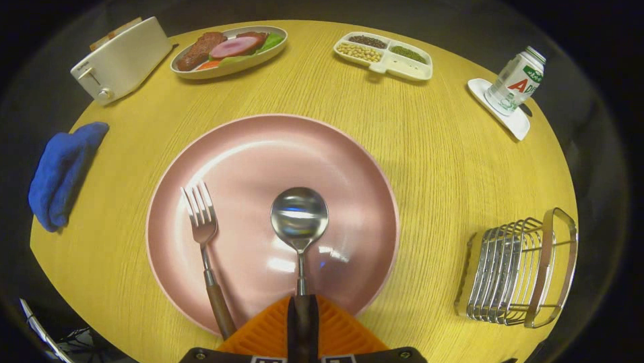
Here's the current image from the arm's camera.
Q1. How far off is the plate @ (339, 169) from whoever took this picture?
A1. Approximately 0.191 metres.

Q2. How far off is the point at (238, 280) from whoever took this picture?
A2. Approximately 0.147 metres.

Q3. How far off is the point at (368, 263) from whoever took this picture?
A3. Approximately 0.151 metres.

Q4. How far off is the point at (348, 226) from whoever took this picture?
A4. Approximately 0.171 metres.

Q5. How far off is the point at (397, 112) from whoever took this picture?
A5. Approximately 0.245 metres.

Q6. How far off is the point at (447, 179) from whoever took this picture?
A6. Approximately 0.205 metres.

